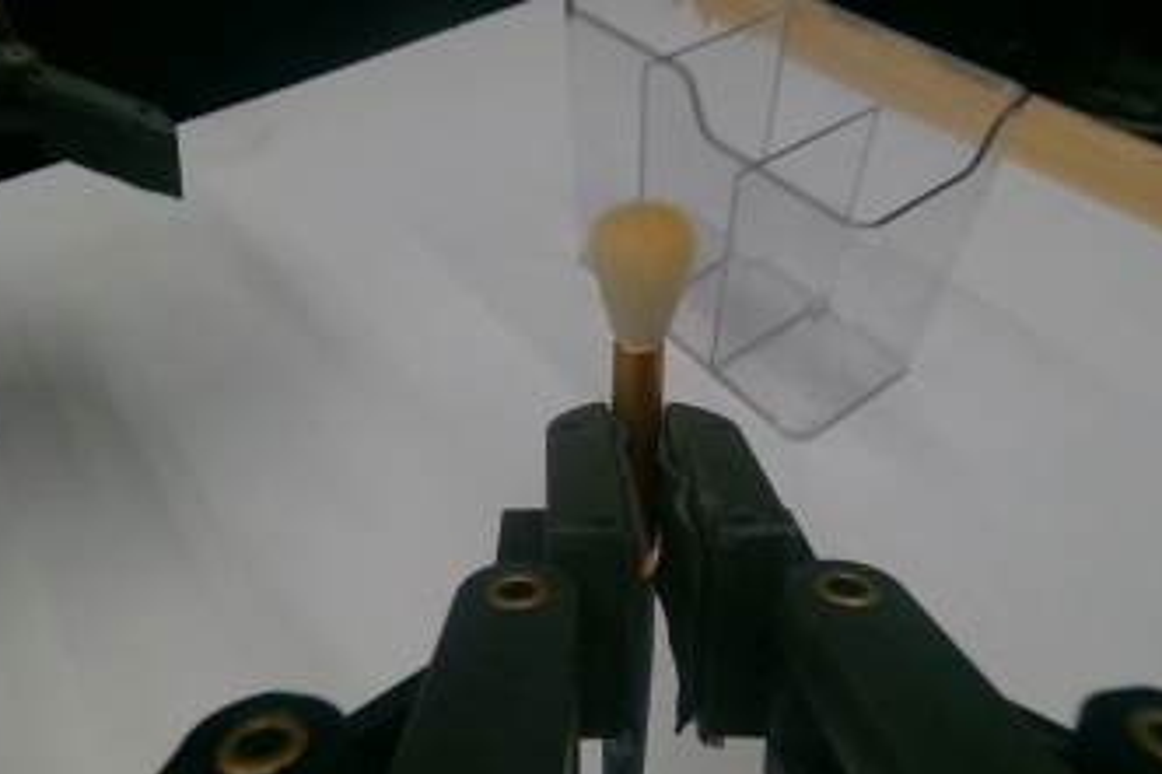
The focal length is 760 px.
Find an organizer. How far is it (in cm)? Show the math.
Pixel: (771, 113)
Edge pixels: (574, 120), (947, 280)
Size in pixels = √((947 − 574)² + (280 − 120)²) = 406 px
True size ≈ 13.4 cm
Depth = focal length × true size / size in pixels = 760 × 13.4 / 406 = 25.1 cm
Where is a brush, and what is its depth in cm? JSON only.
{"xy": [642, 239], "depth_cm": 8.2}
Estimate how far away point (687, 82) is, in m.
0.207
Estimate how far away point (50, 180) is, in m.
0.360
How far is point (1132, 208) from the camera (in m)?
0.357
